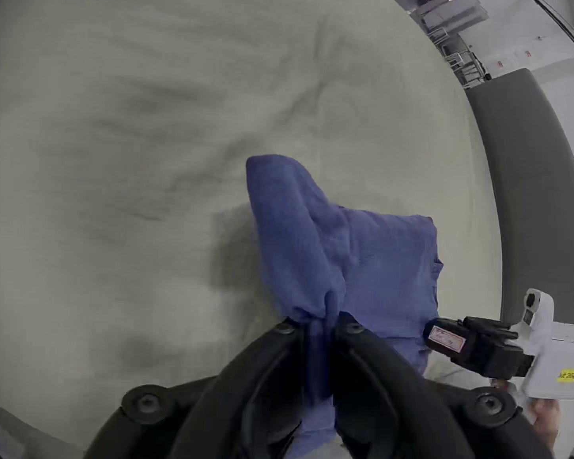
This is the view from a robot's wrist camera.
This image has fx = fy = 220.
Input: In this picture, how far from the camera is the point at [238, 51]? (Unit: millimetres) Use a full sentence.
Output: The point at [238, 51] lies at roughly 164mm from the camera.
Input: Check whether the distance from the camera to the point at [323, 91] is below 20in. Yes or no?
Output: yes
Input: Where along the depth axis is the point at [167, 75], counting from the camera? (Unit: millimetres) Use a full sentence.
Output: The estimated depth of the point at [167, 75] from the camera is 131mm.
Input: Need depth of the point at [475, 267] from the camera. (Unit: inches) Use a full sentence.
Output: Measured from the camera, the point at [475, 267] is 17.1in away.
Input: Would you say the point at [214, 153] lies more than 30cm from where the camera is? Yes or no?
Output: no
